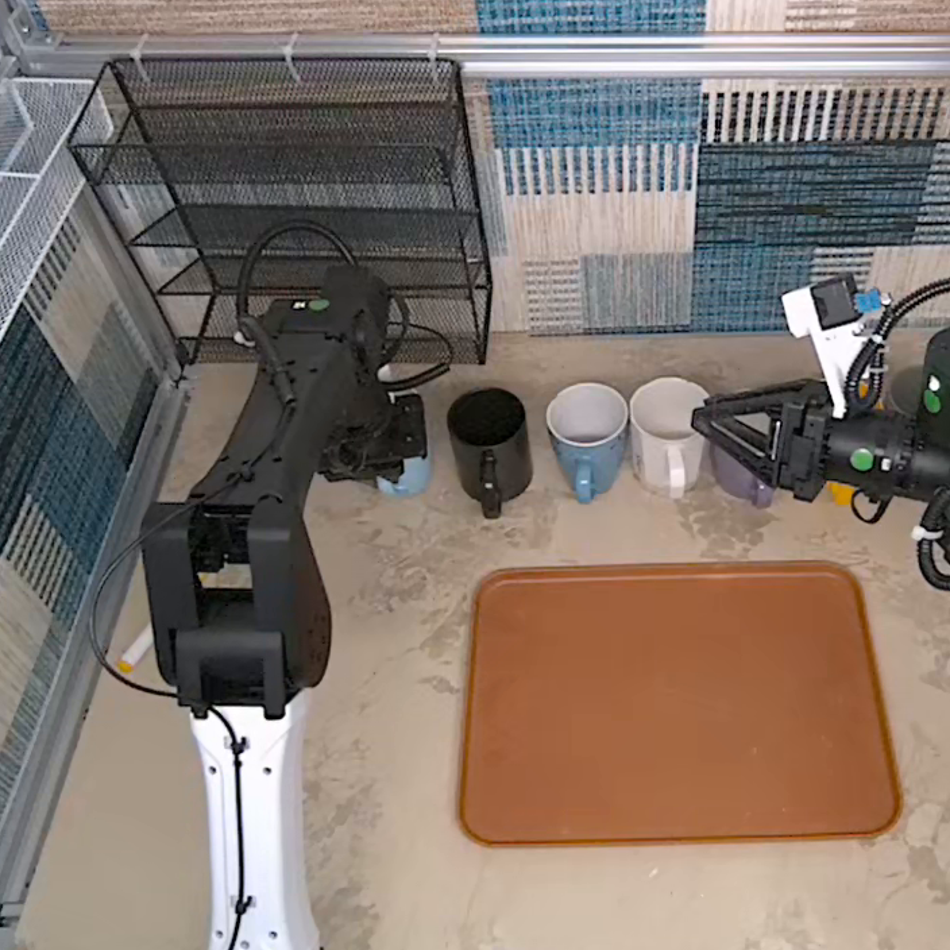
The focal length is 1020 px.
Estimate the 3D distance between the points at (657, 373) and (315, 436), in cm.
56.4
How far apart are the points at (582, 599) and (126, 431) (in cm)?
58.2
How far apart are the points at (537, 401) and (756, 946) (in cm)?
53.7
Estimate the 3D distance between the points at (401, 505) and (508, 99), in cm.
43.1
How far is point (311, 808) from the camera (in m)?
0.88
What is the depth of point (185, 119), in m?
1.03
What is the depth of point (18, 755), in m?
0.96
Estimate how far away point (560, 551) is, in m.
1.05
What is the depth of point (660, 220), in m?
1.15
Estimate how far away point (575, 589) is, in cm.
102.1
